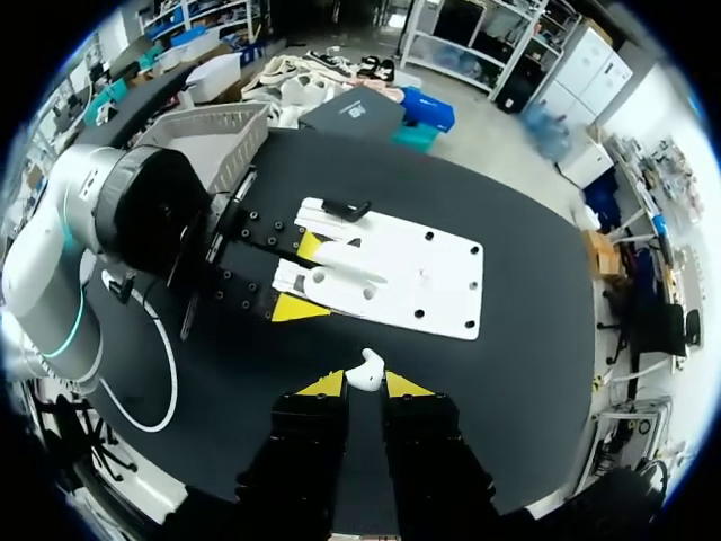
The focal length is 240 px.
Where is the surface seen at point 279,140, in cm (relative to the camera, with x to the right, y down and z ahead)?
(-17.2, -28.6, 39.3)

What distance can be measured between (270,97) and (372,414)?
1.115 metres

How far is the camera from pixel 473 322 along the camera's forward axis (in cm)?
31.2

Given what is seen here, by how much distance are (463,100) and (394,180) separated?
2532 mm

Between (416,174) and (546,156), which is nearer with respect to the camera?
(416,174)

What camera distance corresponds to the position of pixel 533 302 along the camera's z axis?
0.353 metres

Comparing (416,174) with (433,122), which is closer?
(416,174)

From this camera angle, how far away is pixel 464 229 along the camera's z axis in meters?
0.374

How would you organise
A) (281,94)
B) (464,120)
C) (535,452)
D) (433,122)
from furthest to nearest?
(464,120)
(433,122)
(281,94)
(535,452)

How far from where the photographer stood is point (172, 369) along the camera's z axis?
0.244 m

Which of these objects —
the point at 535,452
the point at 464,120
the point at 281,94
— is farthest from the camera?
the point at 464,120

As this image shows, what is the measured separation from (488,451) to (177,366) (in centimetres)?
50.1

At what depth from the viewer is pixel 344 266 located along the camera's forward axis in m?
0.146

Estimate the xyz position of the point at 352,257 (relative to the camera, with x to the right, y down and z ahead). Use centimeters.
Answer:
(-0.8, -1.6, 14.5)

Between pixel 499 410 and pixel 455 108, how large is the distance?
8.250 feet

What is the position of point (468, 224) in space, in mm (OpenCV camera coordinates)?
(178, -101, 378)

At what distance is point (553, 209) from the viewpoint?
60.07 inches

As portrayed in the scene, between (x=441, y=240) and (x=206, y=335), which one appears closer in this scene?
(x=206, y=335)

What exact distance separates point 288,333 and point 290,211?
7.30 inches

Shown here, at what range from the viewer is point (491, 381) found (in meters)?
0.306

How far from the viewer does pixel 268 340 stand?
290 millimetres

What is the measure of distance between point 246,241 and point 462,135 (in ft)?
6.938

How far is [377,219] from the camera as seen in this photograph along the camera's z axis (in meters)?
0.349
